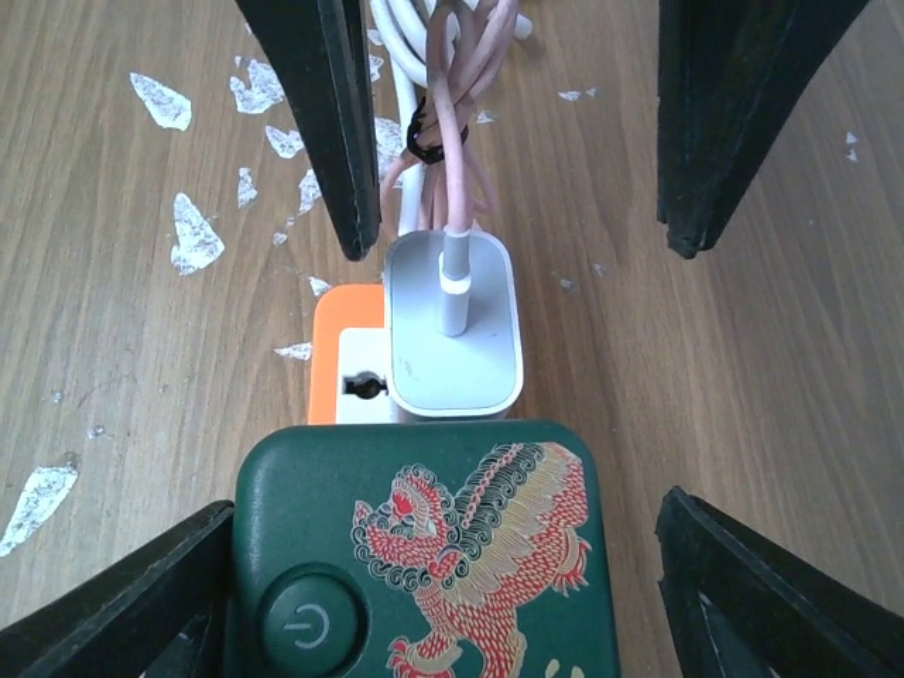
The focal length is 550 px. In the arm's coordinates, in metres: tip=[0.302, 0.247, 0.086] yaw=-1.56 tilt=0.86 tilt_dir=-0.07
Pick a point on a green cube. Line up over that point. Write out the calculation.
Green cube: at (425, 552)
Going straight down, the gripper lands at: (457, 531)
Gap right in the image ~ -0.006 m
Gap up in the image ~ -0.004 m
Image right, in the arm's axes = (cos(yaw), sin(yaw)) = (cos(-1.56), sin(-1.56)) = (0.011, -1.000)
Image up, in the arm's axes = (-sin(yaw), cos(yaw)) = (1.000, 0.011)
Move = gap right * image right + gap up * image up = -0.006 * (0.011, -1.000) + (-0.004) * (1.000, 0.011) = (-0.004, 0.006) m
New position = tip + move = (0.302, 0.247) + (-0.004, 0.006) = (0.298, 0.253) m
Length of the move = sqrt((-0.004)**2 + 0.006**2) = 0.007 m
Lined up to begin with (within 0.02 m)? 0.007 < 0.02, so yes
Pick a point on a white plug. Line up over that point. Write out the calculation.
White plug: at (452, 325)
Going straight down, the gripper lands at: (457, 531)
Gap right in the image ~ -0.001 m
Gap up in the image ~ 0.038 m
Image right, in the arm's axes = (cos(yaw), sin(yaw)) = (cos(-1.56), sin(-1.56)) = (0.011, -1.000)
Image up, in the arm's axes = (-sin(yaw), cos(yaw)) = (1.000, 0.011)
Move = gap right * image right + gap up * image up = -0.001 * (0.011, -1.000) + 0.038 * (1.000, 0.011) = (0.038, 0.001) m
New position = tip + move = (0.302, 0.247) + (0.038, 0.001) = (0.340, 0.248) m
Length of the move = sqrt(0.038**2 + 0.001**2) = 0.038 m
Lined up to begin with (within 0.02 m)? 0.038 >= 0.02, so no
